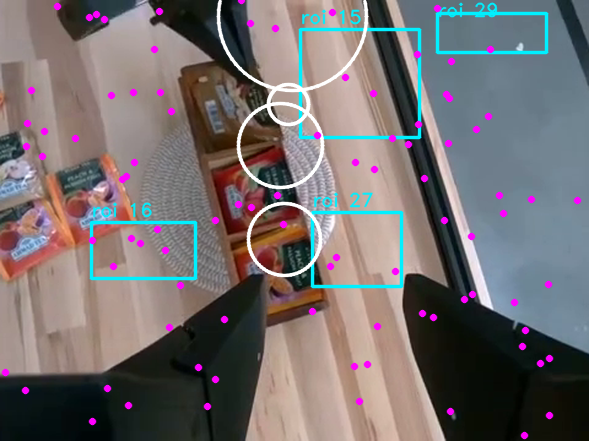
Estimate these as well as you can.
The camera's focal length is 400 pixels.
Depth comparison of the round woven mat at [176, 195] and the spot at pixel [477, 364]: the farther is the round woven mat at [176, 195].
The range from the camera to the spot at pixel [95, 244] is 15.3 inches.
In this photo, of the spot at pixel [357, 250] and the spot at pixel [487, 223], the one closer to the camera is the spot at pixel [357, 250].
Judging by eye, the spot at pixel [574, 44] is 62.5 inches from the camera.
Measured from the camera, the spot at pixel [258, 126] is 14.3 inches away.
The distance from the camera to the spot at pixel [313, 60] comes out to 18.0 inches.
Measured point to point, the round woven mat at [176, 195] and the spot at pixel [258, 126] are 4.4 inches apart.
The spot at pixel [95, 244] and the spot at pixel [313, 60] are 12.1 inches apart.
